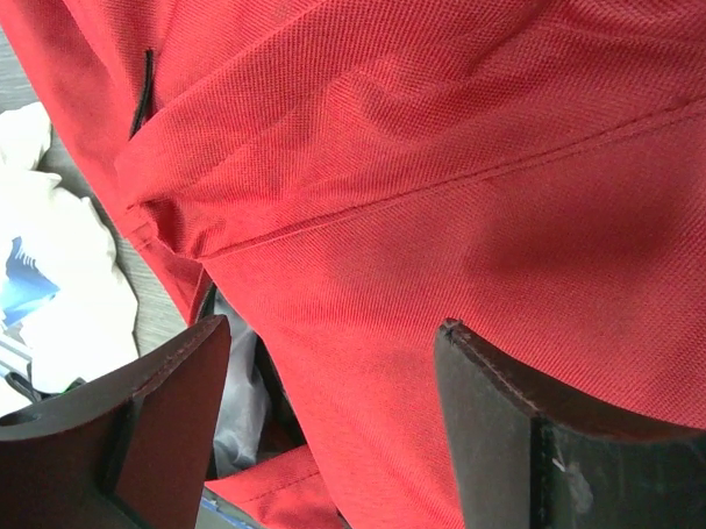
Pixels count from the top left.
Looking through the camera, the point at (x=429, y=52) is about 13.0 centimetres away.
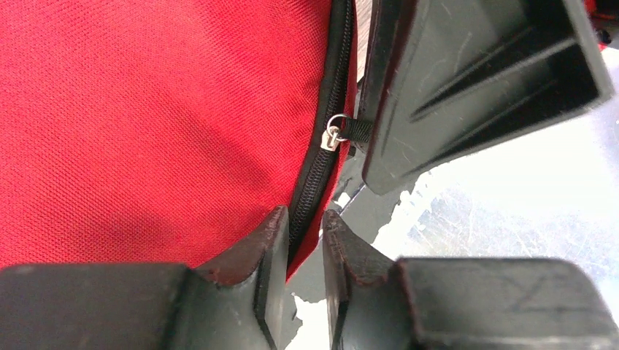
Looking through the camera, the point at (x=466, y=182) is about 31.6 centimetres away.
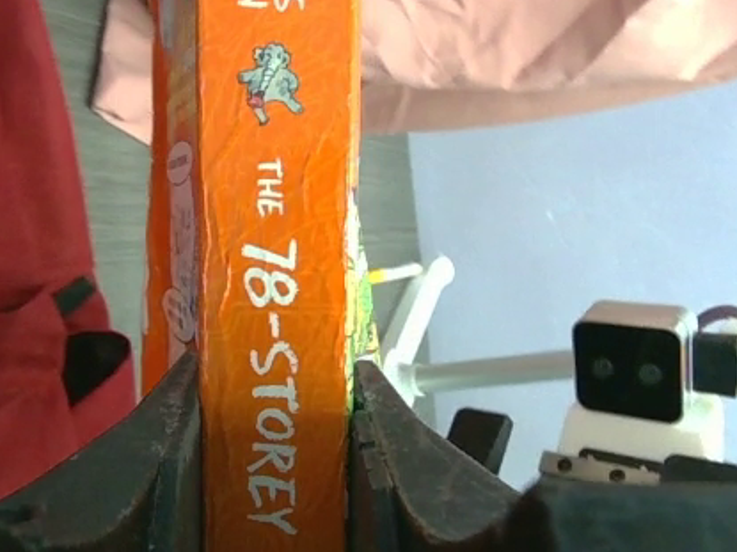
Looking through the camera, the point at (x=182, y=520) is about 9.1 centimetres away.
